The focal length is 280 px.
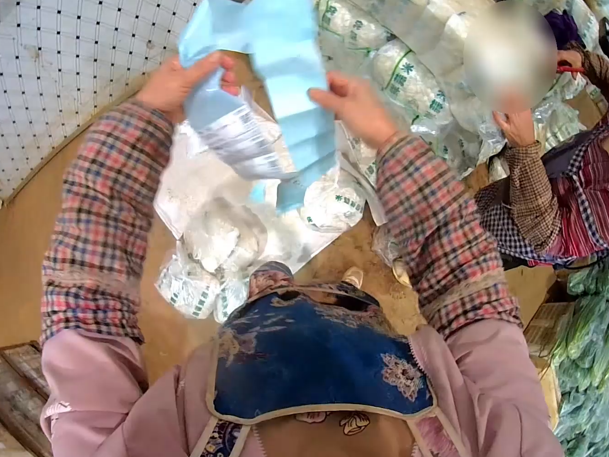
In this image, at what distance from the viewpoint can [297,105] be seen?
320 mm

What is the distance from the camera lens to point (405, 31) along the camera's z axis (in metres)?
0.507

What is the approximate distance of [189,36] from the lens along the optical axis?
227 millimetres

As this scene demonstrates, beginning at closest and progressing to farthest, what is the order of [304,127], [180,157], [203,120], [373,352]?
[373,352] < [203,120] < [304,127] < [180,157]

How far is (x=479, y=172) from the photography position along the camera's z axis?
139.0 centimetres

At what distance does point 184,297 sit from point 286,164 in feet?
2.799

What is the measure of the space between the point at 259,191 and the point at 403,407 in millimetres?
1109

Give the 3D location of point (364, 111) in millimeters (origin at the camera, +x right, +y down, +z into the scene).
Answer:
(68, -128, 288)

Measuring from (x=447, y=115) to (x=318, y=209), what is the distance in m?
0.703

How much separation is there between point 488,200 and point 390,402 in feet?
2.794

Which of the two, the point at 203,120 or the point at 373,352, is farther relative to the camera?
the point at 203,120

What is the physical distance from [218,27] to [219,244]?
91.5cm

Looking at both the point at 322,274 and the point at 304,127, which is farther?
the point at 322,274

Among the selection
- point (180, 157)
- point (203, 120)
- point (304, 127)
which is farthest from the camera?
point (180, 157)

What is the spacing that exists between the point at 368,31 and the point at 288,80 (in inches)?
19.05

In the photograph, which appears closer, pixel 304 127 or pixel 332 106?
pixel 332 106

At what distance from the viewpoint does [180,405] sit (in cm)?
17.6

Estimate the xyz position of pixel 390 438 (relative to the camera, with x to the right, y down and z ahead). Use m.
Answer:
(0.070, 0.162, 0.166)

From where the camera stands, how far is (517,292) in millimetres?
1342

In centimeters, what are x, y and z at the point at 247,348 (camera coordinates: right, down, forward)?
(-5.4, 11.6, 25.2)

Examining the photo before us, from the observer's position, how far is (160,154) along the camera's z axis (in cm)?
24.4

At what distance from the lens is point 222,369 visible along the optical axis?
0.701ft

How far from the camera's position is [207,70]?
0.247m
